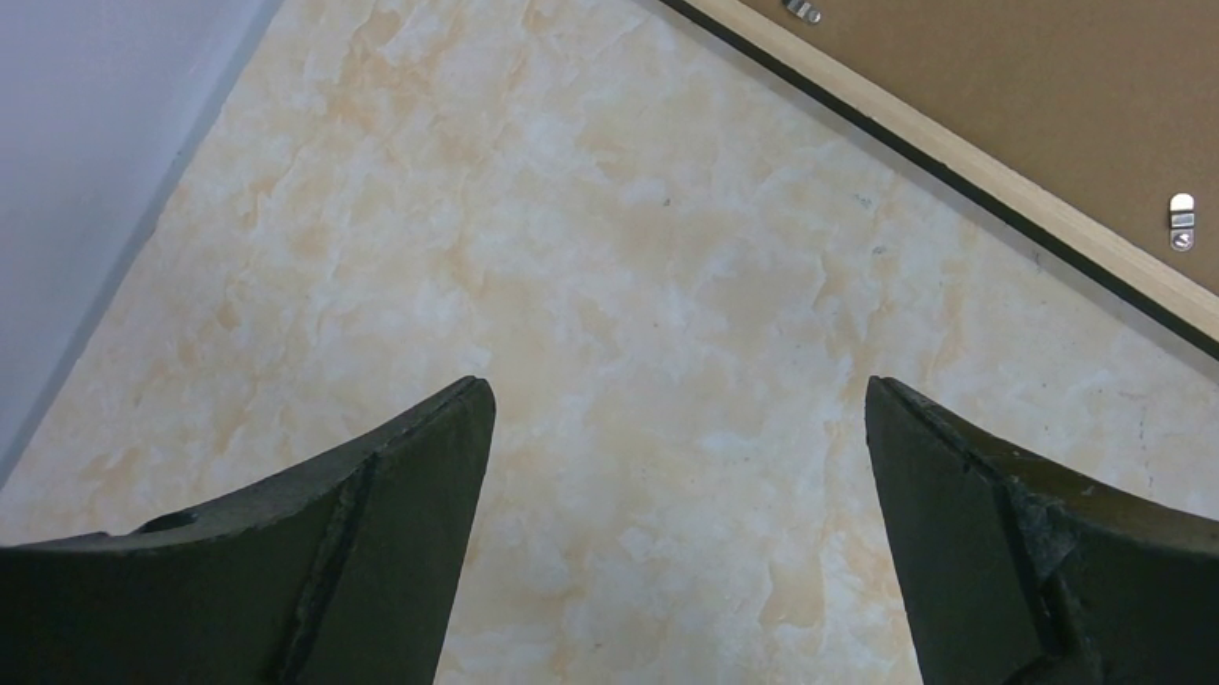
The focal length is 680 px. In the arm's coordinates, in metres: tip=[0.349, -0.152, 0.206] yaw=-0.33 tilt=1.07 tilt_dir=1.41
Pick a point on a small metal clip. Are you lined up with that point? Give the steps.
Small metal clip: pixel (1182, 201)
Spot straight below the gripper: (793, 413)
Gap right in the picture ≈ 0.166 m
Gap up in the picture ≈ 0.085 m
Picture right, in the arm's axes = (cos(yaw), sin(yaw)) = (cos(-0.33), sin(-0.33)) = (0.946, -0.324)
Picture up, in the arm's axes = (-sin(yaw), cos(yaw)) = (0.324, 0.946)
Move = gap right * picture right + gap up * picture up = 0.166 * (0.946, -0.324) + 0.085 * (0.324, 0.946) = (0.185, 0.027) m
Target = tip + move = (0.349, -0.152) + (0.185, 0.027) = (0.534, -0.125) m
Distance to move = sqrt(0.185^2 + 0.027^2) = 0.187 m
Lined up (within 0.02 m)? 0.187 >= 0.02, so no
